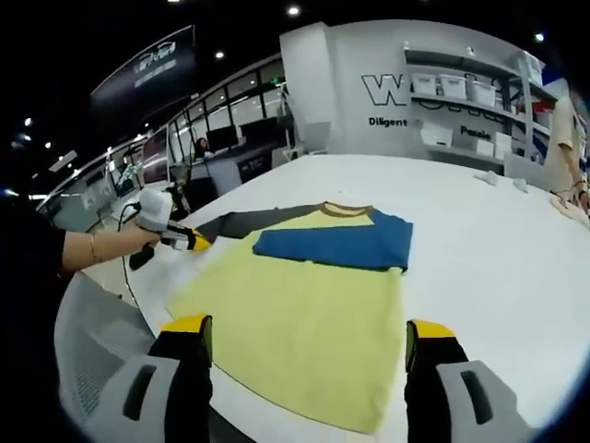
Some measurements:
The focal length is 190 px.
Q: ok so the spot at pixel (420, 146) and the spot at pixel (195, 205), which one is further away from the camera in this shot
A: the spot at pixel (195, 205)
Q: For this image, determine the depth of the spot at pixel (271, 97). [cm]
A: 300.1 centimetres
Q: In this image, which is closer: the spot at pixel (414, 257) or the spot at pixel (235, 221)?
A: the spot at pixel (414, 257)
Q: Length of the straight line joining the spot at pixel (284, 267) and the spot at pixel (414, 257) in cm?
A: 22.9 centimetres
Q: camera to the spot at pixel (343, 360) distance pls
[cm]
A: 18.0 centimetres
